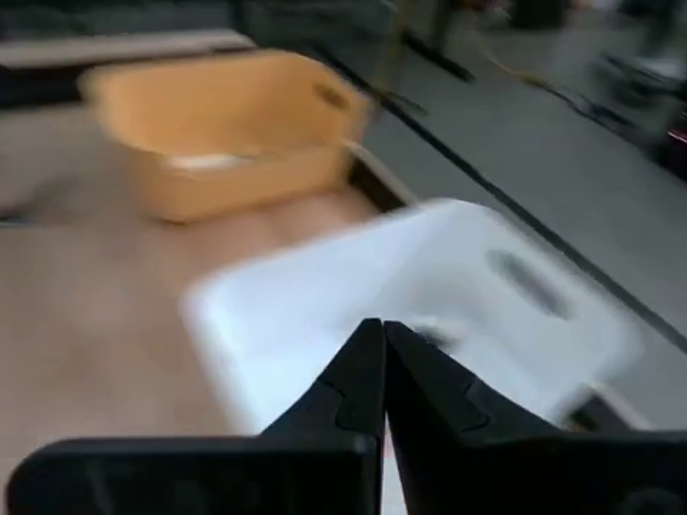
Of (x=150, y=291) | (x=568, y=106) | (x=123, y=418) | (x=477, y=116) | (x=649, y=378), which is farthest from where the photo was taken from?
(x=568, y=106)

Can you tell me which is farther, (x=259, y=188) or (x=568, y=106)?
(x=568, y=106)

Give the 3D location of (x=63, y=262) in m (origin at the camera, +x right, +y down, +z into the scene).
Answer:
(-0.203, 0.004, 0.335)

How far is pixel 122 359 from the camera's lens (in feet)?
0.928

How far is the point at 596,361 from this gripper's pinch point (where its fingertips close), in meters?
0.182

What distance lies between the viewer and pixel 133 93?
1.332 ft

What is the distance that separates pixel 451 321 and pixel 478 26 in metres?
4.029

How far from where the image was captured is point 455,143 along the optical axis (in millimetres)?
2302

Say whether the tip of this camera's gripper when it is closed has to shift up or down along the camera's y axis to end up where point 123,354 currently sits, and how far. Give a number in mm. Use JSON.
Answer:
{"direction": "down", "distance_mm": 41}

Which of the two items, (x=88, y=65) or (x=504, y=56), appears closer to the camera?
(x=88, y=65)

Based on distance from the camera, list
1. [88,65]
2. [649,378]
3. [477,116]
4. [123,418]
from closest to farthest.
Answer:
1. [123,418]
2. [88,65]
3. [649,378]
4. [477,116]

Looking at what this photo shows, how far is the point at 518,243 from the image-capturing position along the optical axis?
288 millimetres

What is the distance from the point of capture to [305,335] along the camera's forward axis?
12.11 inches

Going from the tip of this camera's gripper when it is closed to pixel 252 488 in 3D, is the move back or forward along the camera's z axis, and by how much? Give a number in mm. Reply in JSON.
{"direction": "back", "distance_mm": 73}

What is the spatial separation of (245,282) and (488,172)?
207.2 centimetres

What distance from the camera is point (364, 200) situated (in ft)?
1.415

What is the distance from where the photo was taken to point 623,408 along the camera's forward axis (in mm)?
284

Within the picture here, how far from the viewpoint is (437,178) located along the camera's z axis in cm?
205.1

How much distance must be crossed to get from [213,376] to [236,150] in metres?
0.258

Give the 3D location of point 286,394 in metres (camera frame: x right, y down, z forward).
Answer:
(-0.034, 0.081, 0.276)

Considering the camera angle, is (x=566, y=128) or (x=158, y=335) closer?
(x=158, y=335)

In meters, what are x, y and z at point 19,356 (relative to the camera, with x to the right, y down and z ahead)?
(-0.195, 0.060, 0.276)

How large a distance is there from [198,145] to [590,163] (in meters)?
2.342

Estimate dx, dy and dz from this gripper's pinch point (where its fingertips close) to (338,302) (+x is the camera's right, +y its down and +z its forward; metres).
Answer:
(-0.014, 0.010, 0.195)

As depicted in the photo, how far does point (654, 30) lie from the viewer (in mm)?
3147

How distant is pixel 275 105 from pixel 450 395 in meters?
0.461

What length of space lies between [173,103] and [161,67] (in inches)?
1.32
